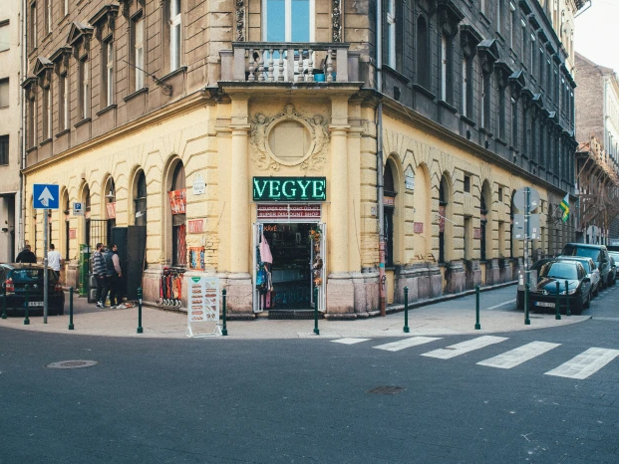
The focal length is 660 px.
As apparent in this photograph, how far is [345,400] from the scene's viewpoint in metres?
7.58

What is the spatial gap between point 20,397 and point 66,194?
2127 cm

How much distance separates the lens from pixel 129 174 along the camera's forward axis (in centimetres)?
2114

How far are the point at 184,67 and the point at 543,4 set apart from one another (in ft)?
95.4

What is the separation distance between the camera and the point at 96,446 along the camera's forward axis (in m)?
5.76

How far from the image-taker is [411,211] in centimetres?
1997

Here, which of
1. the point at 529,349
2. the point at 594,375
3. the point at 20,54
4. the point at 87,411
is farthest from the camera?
the point at 20,54

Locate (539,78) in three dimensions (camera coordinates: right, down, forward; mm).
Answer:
(13267, -8877, 38412)

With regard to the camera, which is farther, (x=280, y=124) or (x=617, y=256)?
(x=617, y=256)

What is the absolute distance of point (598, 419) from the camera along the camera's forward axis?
683 cm

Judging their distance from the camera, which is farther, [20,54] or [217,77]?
[20,54]

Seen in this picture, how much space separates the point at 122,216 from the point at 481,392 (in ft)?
53.3

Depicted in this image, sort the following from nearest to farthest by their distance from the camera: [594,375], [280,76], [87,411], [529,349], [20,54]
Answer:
1. [87,411]
2. [594,375]
3. [529,349]
4. [280,76]
5. [20,54]

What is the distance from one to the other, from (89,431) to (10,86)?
1285 inches

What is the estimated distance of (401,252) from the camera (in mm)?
19361

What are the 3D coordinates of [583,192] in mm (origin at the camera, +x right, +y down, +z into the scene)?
(21659, -3108, 52713)

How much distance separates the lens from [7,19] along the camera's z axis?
34725 mm

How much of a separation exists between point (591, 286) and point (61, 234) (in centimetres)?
2091

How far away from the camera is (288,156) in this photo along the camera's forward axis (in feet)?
54.1

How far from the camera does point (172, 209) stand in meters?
18.9

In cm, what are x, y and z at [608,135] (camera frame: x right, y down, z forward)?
(3072, -988, 6864)

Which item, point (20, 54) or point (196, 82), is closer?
point (196, 82)

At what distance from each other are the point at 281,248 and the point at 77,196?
12.5 metres
